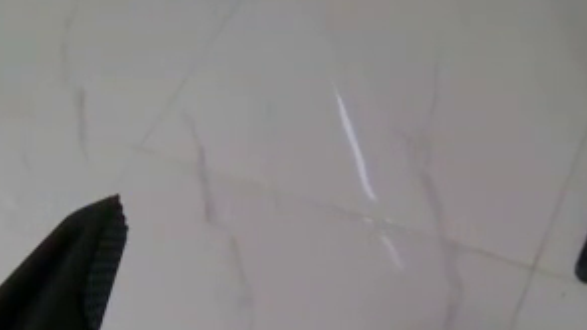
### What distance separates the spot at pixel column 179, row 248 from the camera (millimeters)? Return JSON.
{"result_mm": 1151}

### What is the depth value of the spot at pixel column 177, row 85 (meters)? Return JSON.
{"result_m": 1.380}

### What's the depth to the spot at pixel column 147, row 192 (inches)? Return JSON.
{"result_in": 49.0}

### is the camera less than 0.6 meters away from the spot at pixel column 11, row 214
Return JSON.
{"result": false}

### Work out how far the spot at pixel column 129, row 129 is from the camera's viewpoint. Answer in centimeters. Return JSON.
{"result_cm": 135.0}

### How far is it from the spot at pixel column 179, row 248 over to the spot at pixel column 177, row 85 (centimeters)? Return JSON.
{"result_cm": 38.6}

